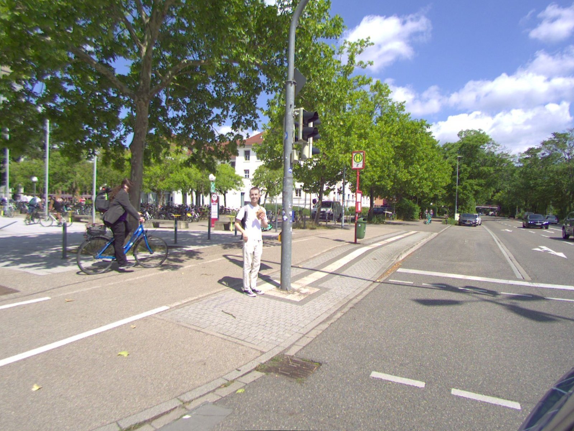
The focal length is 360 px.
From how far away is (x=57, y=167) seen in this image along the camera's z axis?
29248 millimetres

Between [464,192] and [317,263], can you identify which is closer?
[317,263]

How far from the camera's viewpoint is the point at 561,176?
6430cm

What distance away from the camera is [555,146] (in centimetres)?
6308

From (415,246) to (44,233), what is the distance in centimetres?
1703

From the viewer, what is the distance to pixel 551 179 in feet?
221

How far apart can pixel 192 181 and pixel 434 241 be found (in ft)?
71.9

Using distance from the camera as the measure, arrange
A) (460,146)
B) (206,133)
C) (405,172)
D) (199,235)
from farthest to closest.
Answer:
(460,146) → (405,172) → (199,235) → (206,133)

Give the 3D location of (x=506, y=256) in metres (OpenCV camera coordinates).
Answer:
(7.50, 1.34, 12.45)

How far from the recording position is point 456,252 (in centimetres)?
1289

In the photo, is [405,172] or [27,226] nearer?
[27,226]

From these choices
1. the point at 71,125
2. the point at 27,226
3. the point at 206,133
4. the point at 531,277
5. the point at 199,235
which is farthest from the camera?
the point at 27,226

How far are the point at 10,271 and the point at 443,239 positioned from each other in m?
18.2

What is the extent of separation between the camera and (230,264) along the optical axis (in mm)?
8338

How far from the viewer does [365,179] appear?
2858 cm

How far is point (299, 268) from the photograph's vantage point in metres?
8.50

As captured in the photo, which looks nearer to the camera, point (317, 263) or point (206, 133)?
point (317, 263)

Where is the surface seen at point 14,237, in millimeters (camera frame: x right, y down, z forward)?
(-11427, 878, 14630)

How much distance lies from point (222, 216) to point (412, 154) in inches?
742

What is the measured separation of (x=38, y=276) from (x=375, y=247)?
922 centimetres

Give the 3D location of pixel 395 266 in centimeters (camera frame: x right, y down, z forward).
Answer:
(286, 130, 949)

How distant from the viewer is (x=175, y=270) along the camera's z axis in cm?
741

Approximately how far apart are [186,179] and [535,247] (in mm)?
21355
